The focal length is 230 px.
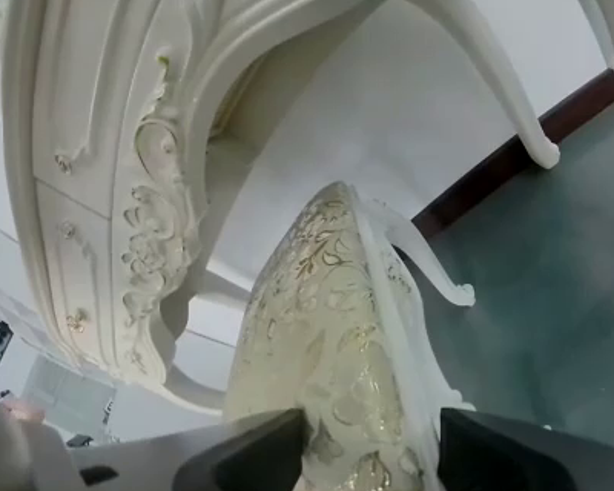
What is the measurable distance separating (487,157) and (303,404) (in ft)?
2.25

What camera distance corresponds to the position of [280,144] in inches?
22.26

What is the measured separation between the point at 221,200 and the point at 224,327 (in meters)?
0.80

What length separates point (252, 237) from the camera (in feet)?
2.50

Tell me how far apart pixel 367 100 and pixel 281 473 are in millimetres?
590

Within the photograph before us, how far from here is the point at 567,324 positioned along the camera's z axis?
0.23m

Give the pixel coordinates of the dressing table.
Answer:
(151, 129)

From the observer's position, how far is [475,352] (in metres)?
0.38

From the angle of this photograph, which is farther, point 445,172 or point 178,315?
point 178,315

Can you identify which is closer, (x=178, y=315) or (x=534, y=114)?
(x=534, y=114)

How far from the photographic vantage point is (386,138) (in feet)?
1.71

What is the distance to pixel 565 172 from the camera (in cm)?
34.7

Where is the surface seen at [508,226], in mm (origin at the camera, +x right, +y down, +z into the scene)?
(484, -72, 445)

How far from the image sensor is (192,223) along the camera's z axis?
0.677ft

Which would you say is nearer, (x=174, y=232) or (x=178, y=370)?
(x=174, y=232)

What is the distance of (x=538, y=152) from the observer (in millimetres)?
381

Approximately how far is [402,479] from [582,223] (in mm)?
582

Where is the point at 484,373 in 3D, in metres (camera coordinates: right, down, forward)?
(0.348, 0.250, 0.330)

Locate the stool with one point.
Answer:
[333, 342]
